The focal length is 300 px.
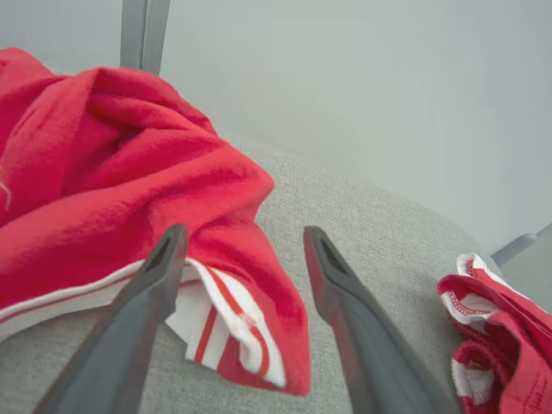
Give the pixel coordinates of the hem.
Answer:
(234,330)

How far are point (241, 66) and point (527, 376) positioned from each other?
0.535 metres

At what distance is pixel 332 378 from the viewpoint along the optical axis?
164 millimetres

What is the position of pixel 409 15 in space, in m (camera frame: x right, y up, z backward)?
(0.205, 0.296, -0.483)

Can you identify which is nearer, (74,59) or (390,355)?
(390,355)

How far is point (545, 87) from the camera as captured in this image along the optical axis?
0.557 m

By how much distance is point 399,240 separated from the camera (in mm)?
292

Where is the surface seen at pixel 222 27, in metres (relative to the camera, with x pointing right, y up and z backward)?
(-0.089, 0.301, -0.489)

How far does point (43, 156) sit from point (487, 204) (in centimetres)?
85.2

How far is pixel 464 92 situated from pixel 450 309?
49.5cm

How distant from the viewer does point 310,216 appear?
0.255 m

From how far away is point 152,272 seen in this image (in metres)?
0.080

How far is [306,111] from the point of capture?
0.585 m

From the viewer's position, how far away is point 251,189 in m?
0.148

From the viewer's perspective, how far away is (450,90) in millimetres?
561

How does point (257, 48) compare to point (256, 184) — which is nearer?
point (256, 184)

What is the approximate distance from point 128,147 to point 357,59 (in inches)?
19.32

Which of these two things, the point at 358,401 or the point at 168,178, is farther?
the point at 168,178
